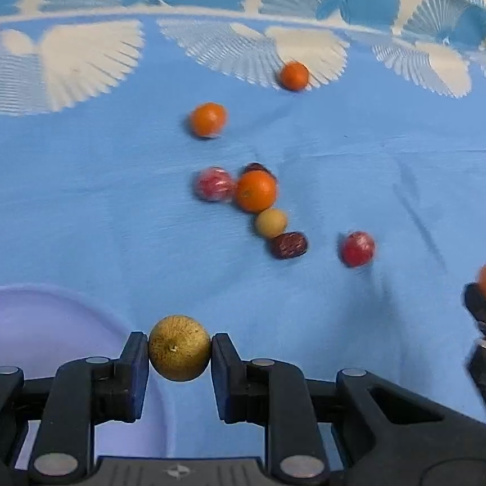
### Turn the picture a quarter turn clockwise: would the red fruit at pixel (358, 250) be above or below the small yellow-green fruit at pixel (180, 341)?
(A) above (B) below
B

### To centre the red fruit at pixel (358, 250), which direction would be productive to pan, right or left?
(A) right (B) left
A

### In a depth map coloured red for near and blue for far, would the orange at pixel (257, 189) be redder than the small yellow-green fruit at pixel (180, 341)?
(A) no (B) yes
A

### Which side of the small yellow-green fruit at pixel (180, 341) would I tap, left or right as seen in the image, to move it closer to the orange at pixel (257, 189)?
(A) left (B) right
A

